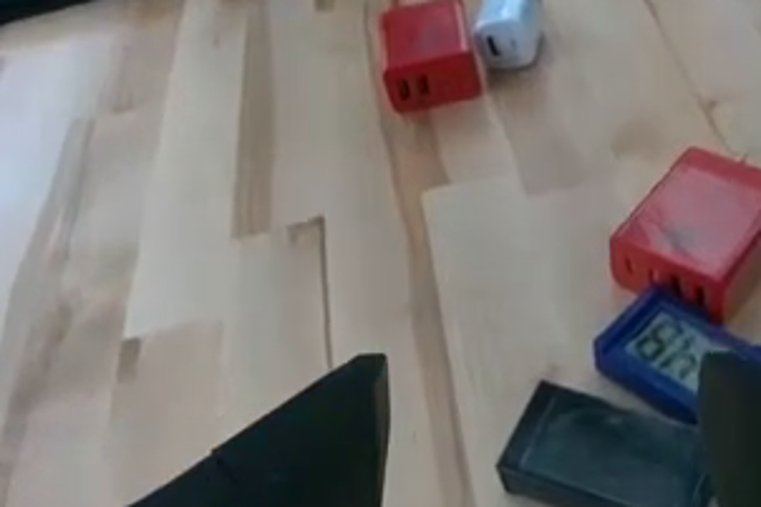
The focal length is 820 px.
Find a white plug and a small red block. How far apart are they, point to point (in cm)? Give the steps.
White plug: pixel (510, 6), depth: about 40.2 cm
Small red block: pixel (432, 69), depth: about 39.1 cm
Difference across the image: about 5.1 cm
Depth difference = 40.2 - 39.1 = 1.1 cm
Distance = sqrt(difference across the image^2 + depth difference^2) = sqrt(5.1^2 + 1.1^2) = 5.2 cm
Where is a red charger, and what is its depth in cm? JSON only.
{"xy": [701, 235], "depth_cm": 28.1}
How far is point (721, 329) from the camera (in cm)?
27.1
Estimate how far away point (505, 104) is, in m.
0.397
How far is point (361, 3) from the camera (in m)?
0.492
